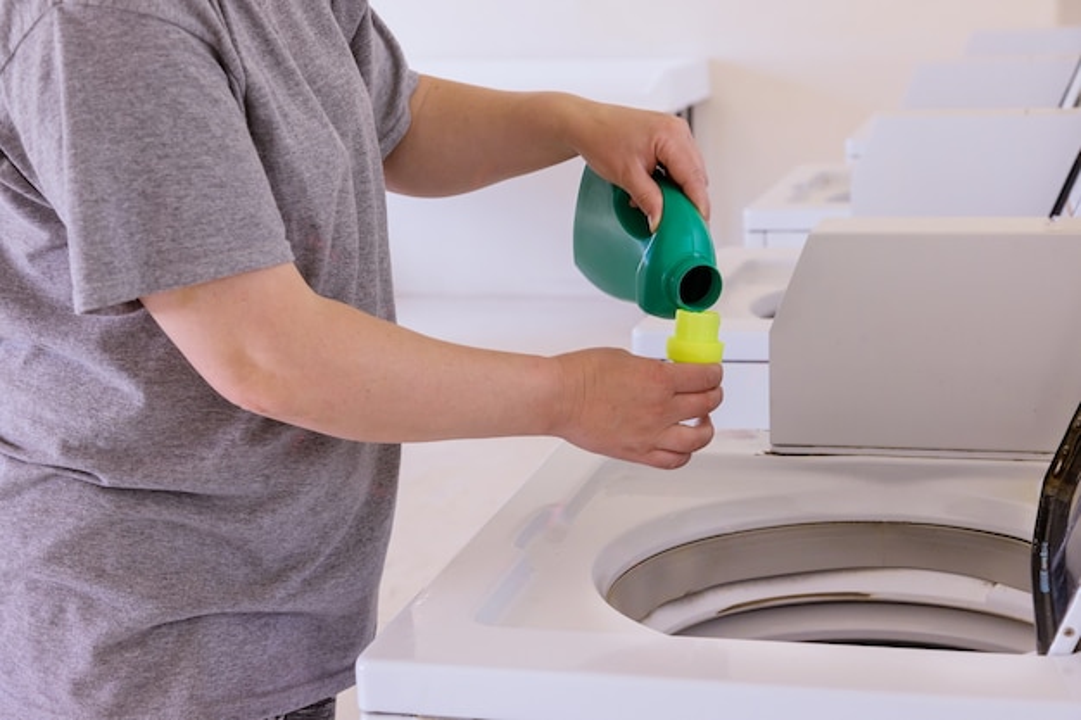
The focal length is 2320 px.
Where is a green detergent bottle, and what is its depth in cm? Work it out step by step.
Location: (643, 251)
Opposite edges: (577, 202), (717, 297)
Size in pixels = sqrt((717 - 577)^2 + (297 - 202)^2) = 169 px
Actual size ≈ 15.2 cm
Distance from the camera = focal length * actual size / size in pixels = 2320 * 15.2 / 169 = 208.7 cm
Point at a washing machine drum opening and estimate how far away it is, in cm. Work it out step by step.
Location: (841, 587)
Opposite edges: (610, 587), (1028, 587)
Size in pixels = 1028 - 610 = 418 px
Actual size ≈ 40.2 cm
Distance from the camera = focal length * actual size / size in pixels = 2320 * 40.2 / 418 = 223.1 cm
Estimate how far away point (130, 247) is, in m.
1.743
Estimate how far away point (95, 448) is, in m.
1.916
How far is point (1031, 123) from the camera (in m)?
3.321
